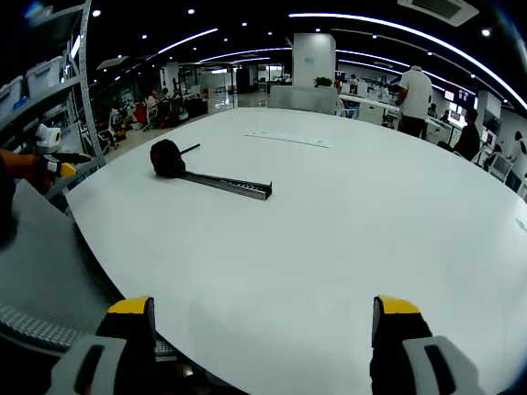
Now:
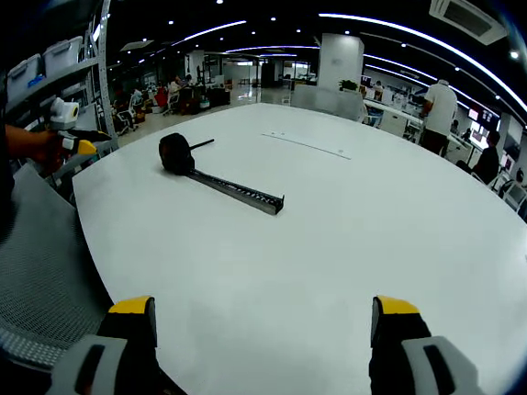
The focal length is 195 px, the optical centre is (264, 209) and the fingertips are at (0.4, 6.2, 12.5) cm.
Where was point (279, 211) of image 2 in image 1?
[268, 196]
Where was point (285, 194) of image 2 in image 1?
[273, 181]
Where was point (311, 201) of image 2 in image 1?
[298, 186]
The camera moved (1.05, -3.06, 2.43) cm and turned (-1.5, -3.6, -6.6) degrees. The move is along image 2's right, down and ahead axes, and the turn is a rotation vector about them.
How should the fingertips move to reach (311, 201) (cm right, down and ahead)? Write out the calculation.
Same point in image 1: (298, 186)
Lens distortion: small
Without the rotation = (298, 186) rotated by (1.5, 3.6, 6.6) degrees = (314, 185)
Shift in y = 185 - 201 = -16 px
Pixels from centre = 185 - 209 = -24 px
Depth = (focal length * move down - pixels from centre * move ahead) / shift = (195 * (-3.06) - (-24) * 2.43) / (-16) = (-596.7 - (-58.32)) / (-16) = -538.38 / (-16) = 33.6 cm
Right of the camera ≈ 8.4 cm
Down from the camera ≈ -1.4 cm
From the fingertips = (right, down, depth) - fingertips = (8.4, -1.4, 33.6) - (0.4, 6.2, 12.5) = (8.0, -7.6, 21.1) cm
Between the fingers? no
